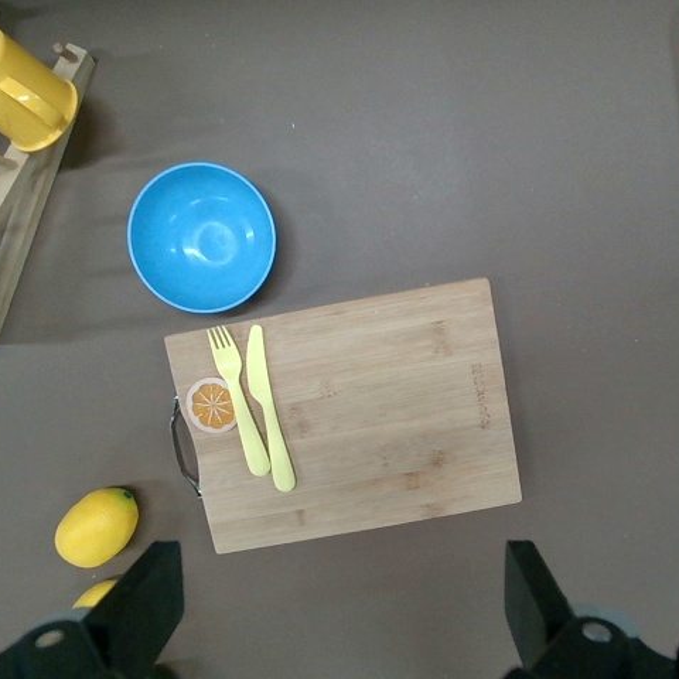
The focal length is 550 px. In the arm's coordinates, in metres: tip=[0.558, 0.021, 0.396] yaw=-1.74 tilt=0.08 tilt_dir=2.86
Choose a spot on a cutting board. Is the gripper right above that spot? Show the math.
Cutting board: at (389, 388)
Going straight down, the gripper lands at: (372, 344)
Offset right in the picture ~ 0.017 m
Offset up in the picture ~ -0.045 m
Picture right, in the arm's axes = (cos(yaw), sin(yaw)) = (cos(-1.74), sin(-1.74)) = (-0.168, -0.986)
Picture up, in the arm's axes = (-sin(yaw), cos(yaw)) = (0.986, -0.168)
Move = offset right * picture right + offset up * picture up = 0.017 * (-0.168, -0.986) + (-0.045) * (0.986, -0.168) = (-0.047, -0.009) m
Target = tip + move = (0.558, 0.021) + (-0.047, -0.009) = (0.511, 0.012) m
Length of the move = sqrt((-0.047)**2 + (-0.009)**2) = 0.048 m
Lined up (within 0.02 m)? 0.048 >= 0.02, so no
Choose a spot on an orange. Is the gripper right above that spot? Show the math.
Orange: at (210, 406)
Going straight down, the gripper lands at: (372, 344)
Offset right in the picture ~ -0.165 m
Offset up in the picture ~ -0.061 m
Picture right, in the arm's axes = (cos(yaw), sin(yaw)) = (cos(-1.74), sin(-1.74)) = (-0.168, -0.986)
Picture up, in the arm's axes = (-sin(yaw), cos(yaw)) = (0.986, -0.168)
Move = offset right * picture right + offset up * picture up = -0.165 * (-0.168, -0.986) + (-0.061) * (0.986, -0.168) = (-0.032, 0.173) m
Target = tip + move = (0.558, 0.021) + (-0.032, 0.173) = (0.526, 0.194) m
Length of the move = sqrt((-0.032)**2 + 0.173**2) = 0.176 m
Lined up (within 0.02 m)? 0.176 >= 0.02, so no
